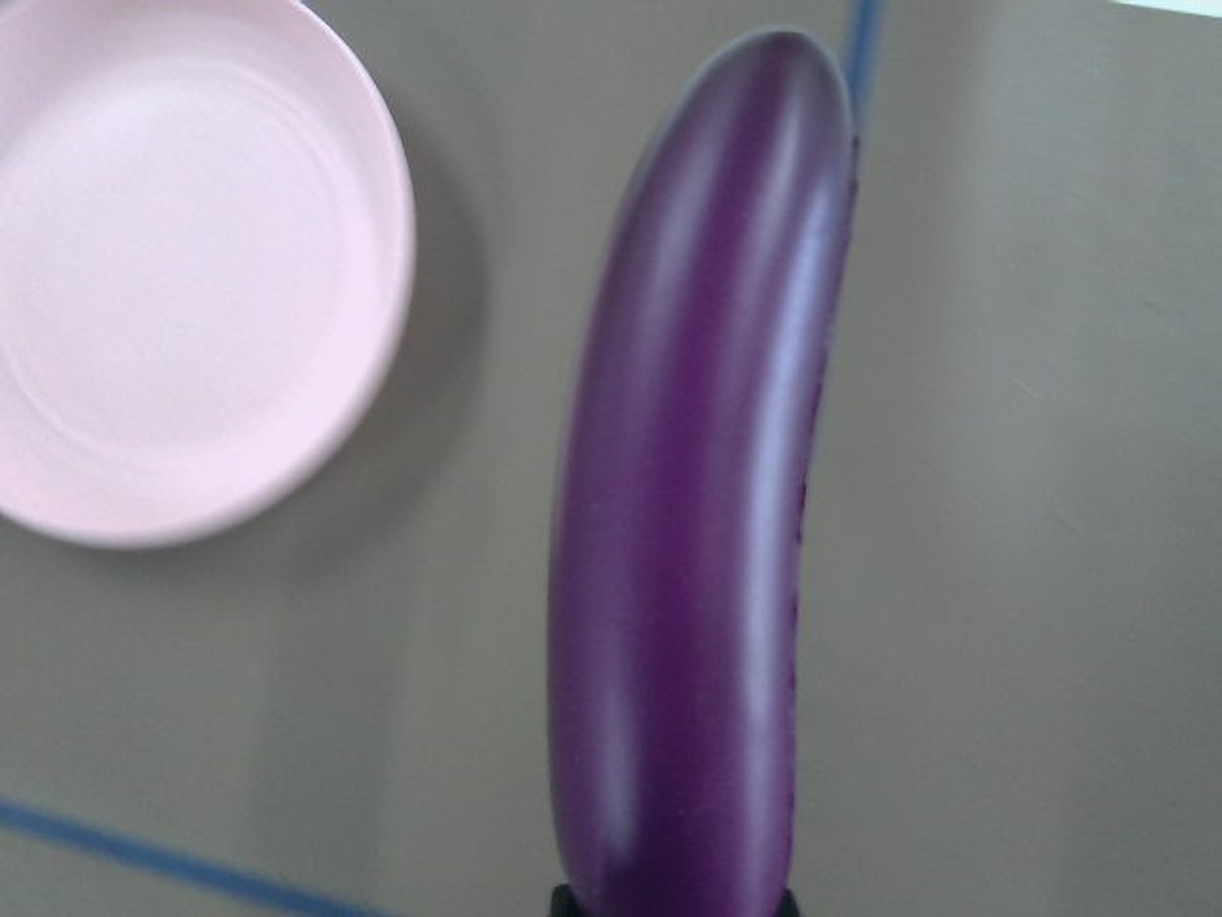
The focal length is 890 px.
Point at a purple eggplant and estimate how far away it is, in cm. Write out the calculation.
Location: (684, 463)
Edge pixels: (564, 462), (802, 484)
Apparent size = sqrt((802 - 564)^2 + (484 - 462)^2) = 239 px
Actual size ≈ 3.4 cm
Distance from the camera = focal length * actual size / apparent size = 890 * 3.4 / 239 = 12.7 cm
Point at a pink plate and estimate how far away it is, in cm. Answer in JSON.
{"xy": [210, 218], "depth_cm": 34.5}
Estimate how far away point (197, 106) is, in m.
0.348
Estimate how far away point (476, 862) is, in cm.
31.5
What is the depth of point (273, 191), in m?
0.342
